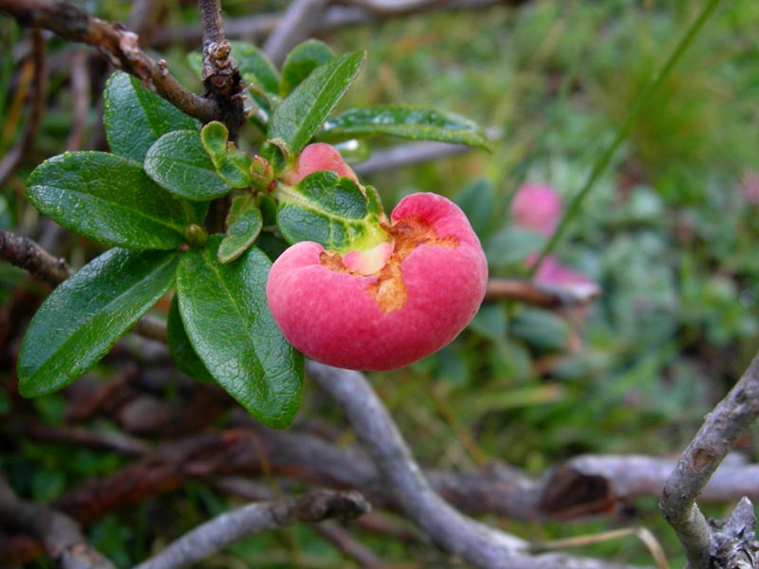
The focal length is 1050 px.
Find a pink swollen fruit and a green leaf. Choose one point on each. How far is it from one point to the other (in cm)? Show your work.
Pink swollen fruit: pixel (382, 290), depth ≈ 10.9 cm
Green leaf: pixel (239, 332), depth ≈ 12.3 cm
Gap in the image plane ≈ 1.7 cm
Depth gap = 12.3 - 10.9 = 1.4 cm
Straight-line distance = sqrt(gap in the image plane^2 + depth gap^2) = sqrt(1.7^2 + 1.4^2) = 2.2 cm
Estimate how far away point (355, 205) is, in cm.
12.1
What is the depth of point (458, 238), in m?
0.112
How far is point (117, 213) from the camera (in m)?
0.126
